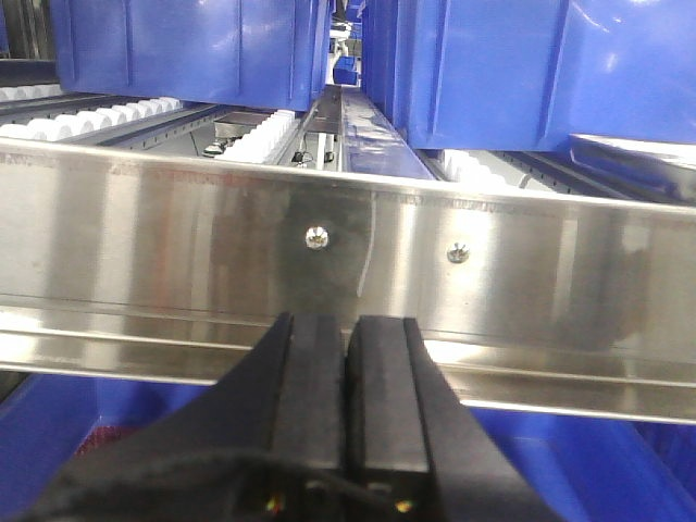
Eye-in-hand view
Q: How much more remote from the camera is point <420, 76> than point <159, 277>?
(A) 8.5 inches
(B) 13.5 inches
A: A
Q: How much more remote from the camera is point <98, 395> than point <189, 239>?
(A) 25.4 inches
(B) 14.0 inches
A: A
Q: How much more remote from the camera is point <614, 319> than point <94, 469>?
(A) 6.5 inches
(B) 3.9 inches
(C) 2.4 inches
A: A
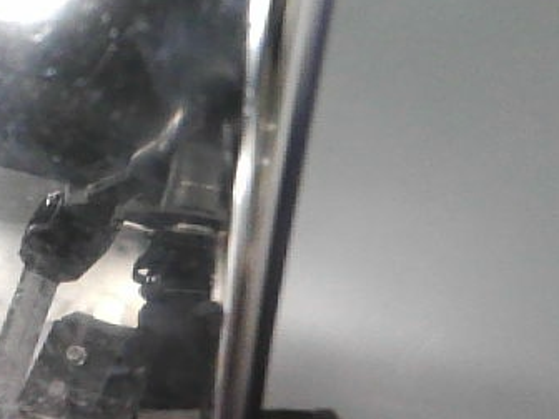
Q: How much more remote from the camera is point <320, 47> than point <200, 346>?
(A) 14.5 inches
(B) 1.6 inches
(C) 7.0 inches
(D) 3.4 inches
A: B
